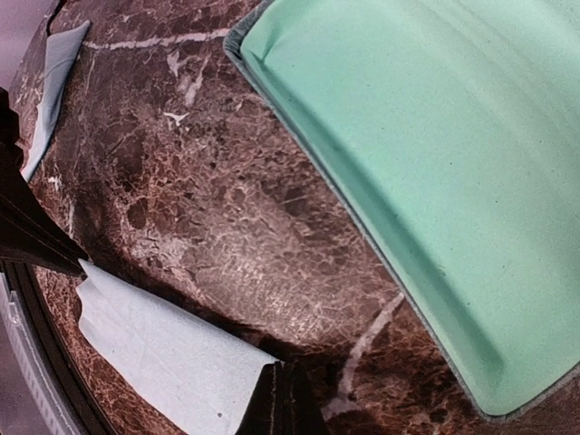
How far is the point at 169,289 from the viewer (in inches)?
5.12

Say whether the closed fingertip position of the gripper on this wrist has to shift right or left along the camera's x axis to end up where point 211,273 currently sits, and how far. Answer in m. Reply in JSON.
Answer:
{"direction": "left", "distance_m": 0.028}

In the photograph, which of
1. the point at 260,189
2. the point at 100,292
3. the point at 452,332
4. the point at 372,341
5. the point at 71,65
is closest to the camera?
the point at 452,332

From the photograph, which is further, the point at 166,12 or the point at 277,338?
the point at 166,12

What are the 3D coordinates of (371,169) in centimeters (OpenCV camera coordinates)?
(2.8, -1.5, 9.4)

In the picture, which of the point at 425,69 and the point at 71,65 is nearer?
the point at 425,69

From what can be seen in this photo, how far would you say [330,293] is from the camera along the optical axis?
0.324ft

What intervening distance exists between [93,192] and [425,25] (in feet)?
0.625

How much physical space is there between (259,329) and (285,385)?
32mm

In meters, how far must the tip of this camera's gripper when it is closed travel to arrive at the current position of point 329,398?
0.019

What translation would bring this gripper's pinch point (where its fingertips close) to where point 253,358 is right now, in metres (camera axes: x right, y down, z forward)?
(-0.011, -0.001, 0.011)

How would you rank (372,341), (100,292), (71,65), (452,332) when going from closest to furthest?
(452,332) < (372,341) < (100,292) < (71,65)

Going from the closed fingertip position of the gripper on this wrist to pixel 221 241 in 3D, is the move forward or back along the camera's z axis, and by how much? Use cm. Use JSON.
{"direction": "forward", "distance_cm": 2.6}

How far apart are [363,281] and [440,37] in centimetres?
8.7

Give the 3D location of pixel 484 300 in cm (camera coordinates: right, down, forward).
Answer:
(5.9, 2.4, 7.5)

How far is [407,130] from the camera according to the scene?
0.295 ft

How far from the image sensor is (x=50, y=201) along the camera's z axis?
19.8 centimetres

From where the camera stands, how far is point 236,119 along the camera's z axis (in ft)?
0.401

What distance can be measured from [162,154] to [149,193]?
0.065 ft

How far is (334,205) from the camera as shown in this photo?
3.98 inches

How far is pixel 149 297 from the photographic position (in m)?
0.127

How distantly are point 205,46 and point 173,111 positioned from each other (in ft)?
0.120

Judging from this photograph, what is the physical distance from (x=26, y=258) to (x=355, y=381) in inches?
6.63

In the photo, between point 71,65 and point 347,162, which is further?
point 71,65

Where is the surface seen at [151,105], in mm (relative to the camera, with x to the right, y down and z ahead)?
(-69, -60, 149)

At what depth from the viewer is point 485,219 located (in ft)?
0.254

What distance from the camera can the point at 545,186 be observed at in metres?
0.070
